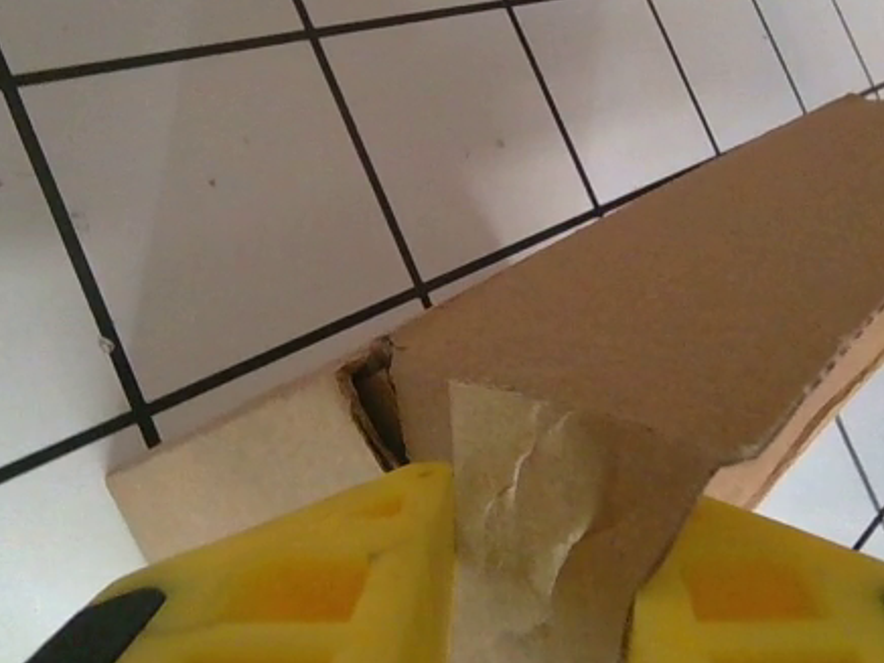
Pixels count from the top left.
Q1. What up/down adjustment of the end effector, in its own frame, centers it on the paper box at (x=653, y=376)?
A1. 2 cm up

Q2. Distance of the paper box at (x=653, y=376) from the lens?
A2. approx. 8 cm

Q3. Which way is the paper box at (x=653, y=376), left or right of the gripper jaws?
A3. right

